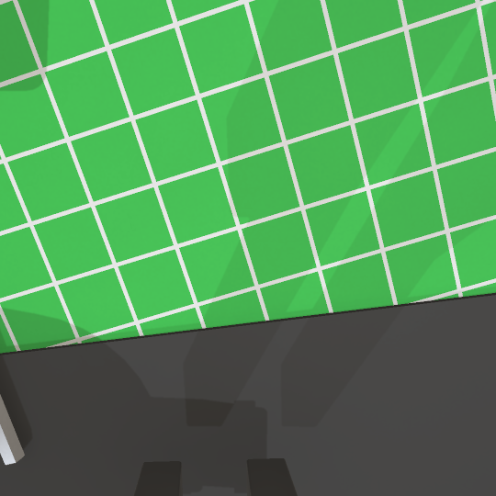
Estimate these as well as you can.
Which way must you shift to be aligned with the spot at pixel <433, 370>: left or right? right
What is the Euclidean distance from the gripper fingertips to the spot at pixel <187, 39> (centimeters)? approx. 9.8 centimeters
Along the approach axis, how far is the spot at pixel <214, 303> ahead of the jaws (centimeters)? approx. 1.3 centimeters
Quick check: fingertips to the spot at pixel <433, 370>, along the approach axis, how far (centimeters)? approx. 1.2 centimeters
In the wrist-mounted camera's frame, is an up or a down shift needed to point at the spot at pixel <433, 370>? up
In the hand cam, gripper up or down to aim squarely at the spot at pixel <214, 303>? up
